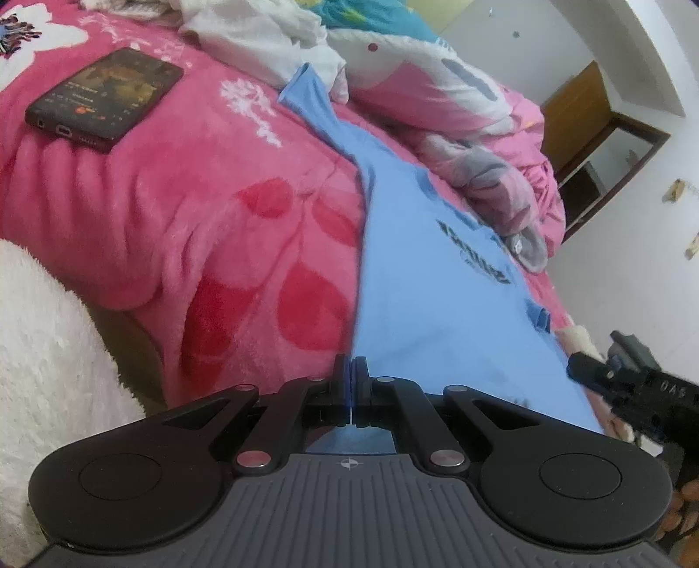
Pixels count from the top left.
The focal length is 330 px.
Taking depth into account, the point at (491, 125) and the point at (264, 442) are 87.5 centimeters apart.
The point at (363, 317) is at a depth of 18.6 centimeters.
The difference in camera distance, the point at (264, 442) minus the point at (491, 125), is -64.5 centimeters.
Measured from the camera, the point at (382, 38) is 53.6 centimeters away.
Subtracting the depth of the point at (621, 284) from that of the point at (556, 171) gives 98.4 centimeters.
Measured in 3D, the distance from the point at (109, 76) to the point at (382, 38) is 58.6 centimeters.
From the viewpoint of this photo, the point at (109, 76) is 15.1 centimeters away.
